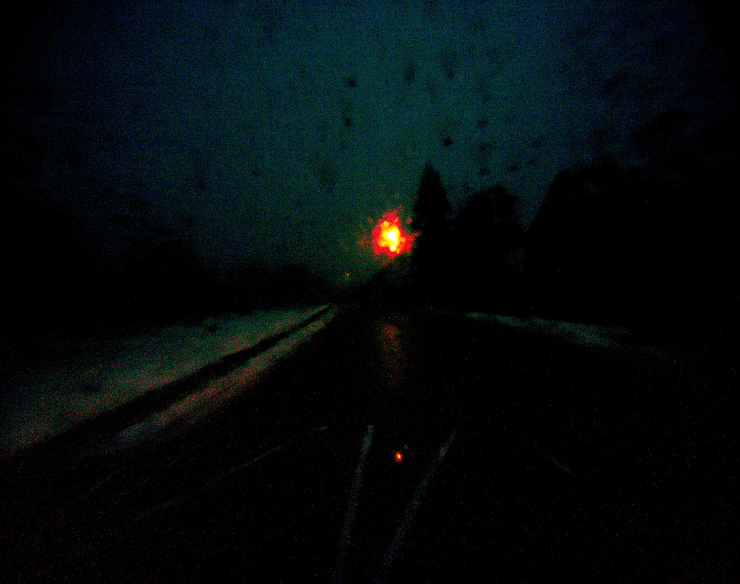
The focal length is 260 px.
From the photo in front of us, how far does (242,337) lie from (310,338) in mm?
2485

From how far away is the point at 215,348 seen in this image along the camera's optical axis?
292 inches

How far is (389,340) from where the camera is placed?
29.1ft

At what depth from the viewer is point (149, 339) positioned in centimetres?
1561

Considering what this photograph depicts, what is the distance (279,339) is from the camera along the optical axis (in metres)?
9.30

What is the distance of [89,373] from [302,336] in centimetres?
546

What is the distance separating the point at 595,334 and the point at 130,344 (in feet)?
66.5

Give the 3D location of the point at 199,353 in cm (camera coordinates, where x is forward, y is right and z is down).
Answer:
(670, -443, 152)

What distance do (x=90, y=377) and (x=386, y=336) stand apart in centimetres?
792

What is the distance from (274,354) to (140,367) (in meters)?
2.89

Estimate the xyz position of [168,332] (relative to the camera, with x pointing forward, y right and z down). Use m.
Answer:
(19.78, -15.45, 2.83)

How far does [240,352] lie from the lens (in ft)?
23.2

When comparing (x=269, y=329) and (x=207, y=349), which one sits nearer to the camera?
(x=207, y=349)

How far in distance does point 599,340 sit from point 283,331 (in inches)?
412

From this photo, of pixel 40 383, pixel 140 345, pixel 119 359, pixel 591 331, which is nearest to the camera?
pixel 40 383

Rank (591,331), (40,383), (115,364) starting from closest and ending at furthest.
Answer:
(40,383)
(115,364)
(591,331)

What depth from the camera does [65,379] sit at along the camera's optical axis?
20.1 ft

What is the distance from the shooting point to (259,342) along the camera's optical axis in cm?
850

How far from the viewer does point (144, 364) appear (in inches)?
252

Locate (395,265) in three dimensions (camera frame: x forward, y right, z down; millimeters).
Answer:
(52447, 4947, -5972)

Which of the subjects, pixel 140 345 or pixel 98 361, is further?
pixel 140 345

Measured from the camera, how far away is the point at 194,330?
18.5 m

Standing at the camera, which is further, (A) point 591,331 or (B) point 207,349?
(A) point 591,331
